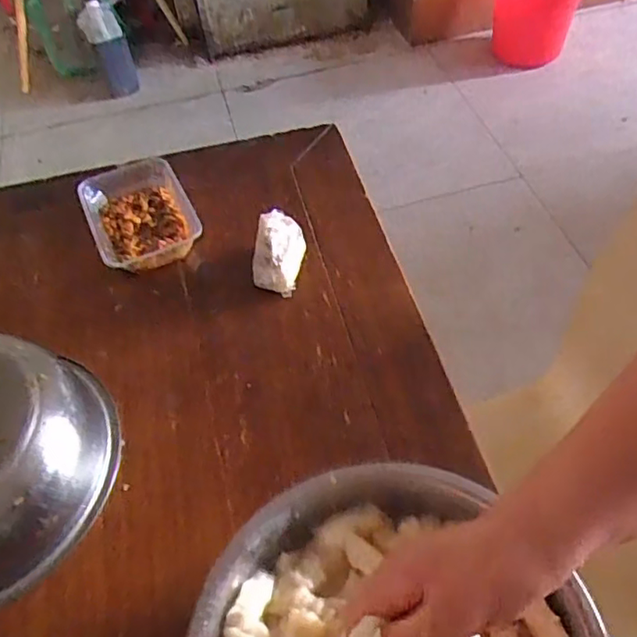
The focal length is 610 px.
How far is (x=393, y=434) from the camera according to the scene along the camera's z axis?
0.556m

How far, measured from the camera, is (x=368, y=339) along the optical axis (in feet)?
2.043

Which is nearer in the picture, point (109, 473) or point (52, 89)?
point (109, 473)

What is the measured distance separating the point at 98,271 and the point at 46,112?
5.098ft

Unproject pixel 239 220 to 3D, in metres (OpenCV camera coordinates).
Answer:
(-0.097, -0.120, 0.745)

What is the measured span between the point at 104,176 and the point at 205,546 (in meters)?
0.491

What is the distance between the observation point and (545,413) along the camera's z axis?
3.082 feet

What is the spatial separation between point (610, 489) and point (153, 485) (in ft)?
1.237

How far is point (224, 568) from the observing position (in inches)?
16.50

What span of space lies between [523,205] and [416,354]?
51.17 inches

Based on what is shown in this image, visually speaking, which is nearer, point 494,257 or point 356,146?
point 494,257

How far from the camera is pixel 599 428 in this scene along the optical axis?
331 mm

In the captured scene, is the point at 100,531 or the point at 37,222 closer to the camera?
the point at 100,531

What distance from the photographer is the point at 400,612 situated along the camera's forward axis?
0.330m

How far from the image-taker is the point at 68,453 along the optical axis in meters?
0.544

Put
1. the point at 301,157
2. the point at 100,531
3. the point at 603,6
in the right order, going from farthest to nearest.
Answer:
the point at 603,6, the point at 301,157, the point at 100,531

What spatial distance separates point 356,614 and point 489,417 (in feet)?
2.159

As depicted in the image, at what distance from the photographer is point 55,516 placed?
19.29 inches

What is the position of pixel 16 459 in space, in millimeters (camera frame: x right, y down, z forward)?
(-238, 111, 481)

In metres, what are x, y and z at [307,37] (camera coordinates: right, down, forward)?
(-0.039, -0.976, 2.117)

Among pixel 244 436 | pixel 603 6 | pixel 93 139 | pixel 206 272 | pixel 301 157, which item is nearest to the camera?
pixel 244 436

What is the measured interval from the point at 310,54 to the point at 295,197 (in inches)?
63.04

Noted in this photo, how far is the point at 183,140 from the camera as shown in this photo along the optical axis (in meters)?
2.039
